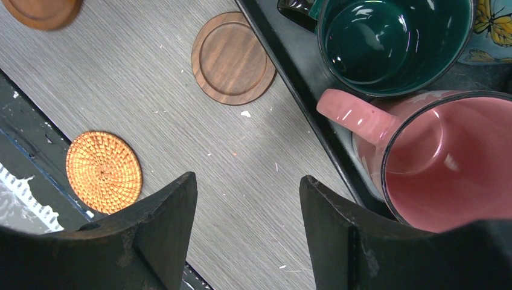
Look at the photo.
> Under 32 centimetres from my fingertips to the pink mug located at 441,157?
Yes
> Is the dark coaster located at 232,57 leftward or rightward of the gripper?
left
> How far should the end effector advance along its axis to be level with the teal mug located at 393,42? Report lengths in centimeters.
13.7
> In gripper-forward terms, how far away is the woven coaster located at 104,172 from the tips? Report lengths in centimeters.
10.4
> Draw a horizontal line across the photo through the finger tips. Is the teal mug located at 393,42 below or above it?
Above
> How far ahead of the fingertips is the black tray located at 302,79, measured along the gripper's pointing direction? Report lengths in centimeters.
13.3
